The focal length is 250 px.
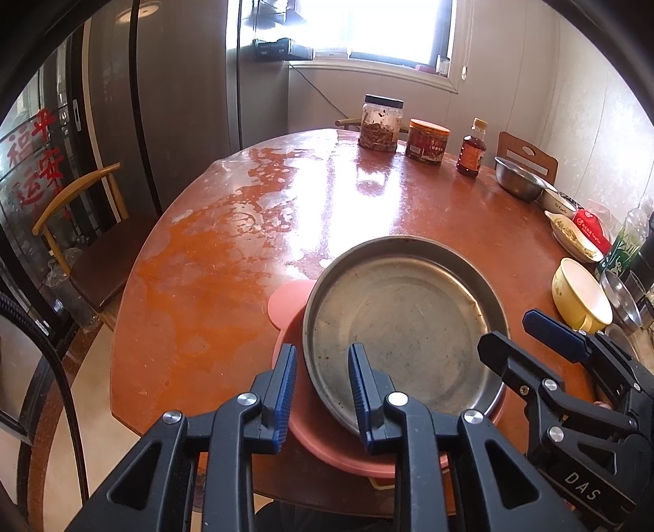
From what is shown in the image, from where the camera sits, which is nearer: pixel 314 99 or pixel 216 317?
pixel 216 317

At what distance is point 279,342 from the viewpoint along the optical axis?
0.13 m

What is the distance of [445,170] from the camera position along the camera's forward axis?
523mm

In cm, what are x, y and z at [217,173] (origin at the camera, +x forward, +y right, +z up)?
(39.3, -19.2, 16.5)

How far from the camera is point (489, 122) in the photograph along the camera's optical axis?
3.462 feet

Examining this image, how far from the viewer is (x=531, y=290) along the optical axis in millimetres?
240

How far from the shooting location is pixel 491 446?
0.05 meters

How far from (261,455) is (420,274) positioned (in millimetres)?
161

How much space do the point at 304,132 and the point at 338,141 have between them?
0.13 m

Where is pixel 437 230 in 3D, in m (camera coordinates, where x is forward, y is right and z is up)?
(0.306, 0.144, 0.048)

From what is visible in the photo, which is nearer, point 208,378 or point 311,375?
point 311,375

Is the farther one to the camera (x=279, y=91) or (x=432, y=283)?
(x=279, y=91)

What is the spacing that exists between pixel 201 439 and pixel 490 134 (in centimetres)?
166.7

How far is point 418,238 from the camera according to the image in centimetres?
17.1

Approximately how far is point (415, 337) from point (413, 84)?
141.8cm

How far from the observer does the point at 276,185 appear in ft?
1.18

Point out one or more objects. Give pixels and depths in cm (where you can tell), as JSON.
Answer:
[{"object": "pink plate", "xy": [327, 441], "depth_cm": 9.9}, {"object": "round steel plate", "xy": [403, 324], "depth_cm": 15.8}, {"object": "sauce bottle", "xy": [473, 151], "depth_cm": 48.2}, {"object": "round reddish counter", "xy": [229, 262], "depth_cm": 22.9}, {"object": "wooden chair", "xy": [87, 229]}]

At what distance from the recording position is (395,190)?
38.3 centimetres
